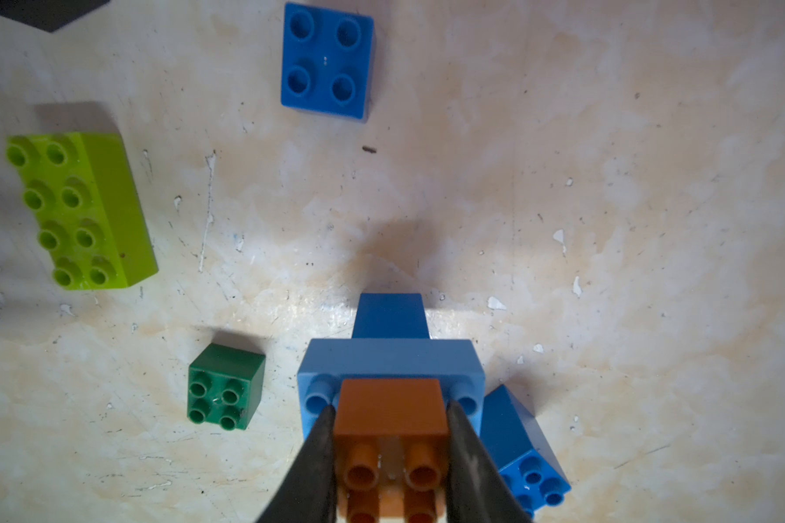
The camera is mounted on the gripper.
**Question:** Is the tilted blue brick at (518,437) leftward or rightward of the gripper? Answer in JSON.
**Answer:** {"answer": "right"}

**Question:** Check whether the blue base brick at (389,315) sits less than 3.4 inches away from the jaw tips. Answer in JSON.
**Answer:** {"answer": true}

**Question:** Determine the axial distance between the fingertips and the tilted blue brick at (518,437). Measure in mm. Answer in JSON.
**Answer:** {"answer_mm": 27}

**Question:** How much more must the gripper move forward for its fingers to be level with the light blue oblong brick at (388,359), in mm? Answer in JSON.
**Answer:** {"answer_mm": 14}

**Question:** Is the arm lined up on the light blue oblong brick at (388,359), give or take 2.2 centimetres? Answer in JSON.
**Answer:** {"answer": true}

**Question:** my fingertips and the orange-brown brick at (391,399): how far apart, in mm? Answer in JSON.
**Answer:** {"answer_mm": 13}

